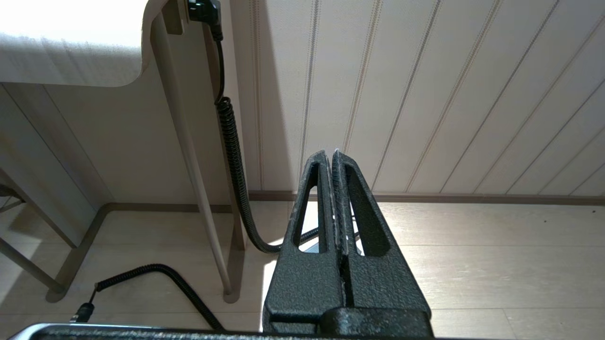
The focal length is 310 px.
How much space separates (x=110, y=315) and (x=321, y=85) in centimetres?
81.5

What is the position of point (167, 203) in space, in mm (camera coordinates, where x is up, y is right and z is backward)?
(-122, -473, -1044)

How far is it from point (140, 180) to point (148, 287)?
32.7 cm

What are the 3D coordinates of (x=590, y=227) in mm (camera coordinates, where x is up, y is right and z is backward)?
(-206, 986, -1042)

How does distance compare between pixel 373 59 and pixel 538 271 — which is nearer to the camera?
pixel 373 59

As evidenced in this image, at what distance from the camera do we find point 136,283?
0.854 m

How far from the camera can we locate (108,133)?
2.628ft

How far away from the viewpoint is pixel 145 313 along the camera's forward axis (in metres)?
0.804

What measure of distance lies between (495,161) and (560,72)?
320 millimetres

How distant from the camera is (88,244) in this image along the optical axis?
0.910 m

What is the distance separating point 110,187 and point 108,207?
80mm

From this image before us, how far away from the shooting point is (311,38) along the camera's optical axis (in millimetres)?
646

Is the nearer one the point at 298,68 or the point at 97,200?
the point at 298,68

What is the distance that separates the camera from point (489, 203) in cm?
109.0

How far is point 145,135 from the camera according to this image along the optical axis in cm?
82.0

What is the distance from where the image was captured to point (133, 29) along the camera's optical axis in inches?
11.06

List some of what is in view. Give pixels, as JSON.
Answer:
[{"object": "coiled cable", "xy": [231, 156]}]

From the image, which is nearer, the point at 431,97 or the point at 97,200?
the point at 431,97
